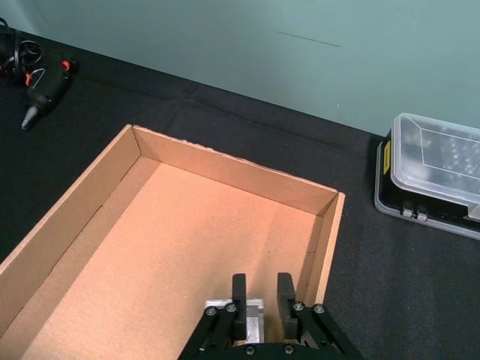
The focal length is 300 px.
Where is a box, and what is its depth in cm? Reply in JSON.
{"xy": [110, 279], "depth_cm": 22.5}
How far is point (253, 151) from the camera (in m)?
0.31
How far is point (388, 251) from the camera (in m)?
0.25
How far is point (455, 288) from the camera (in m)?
0.24
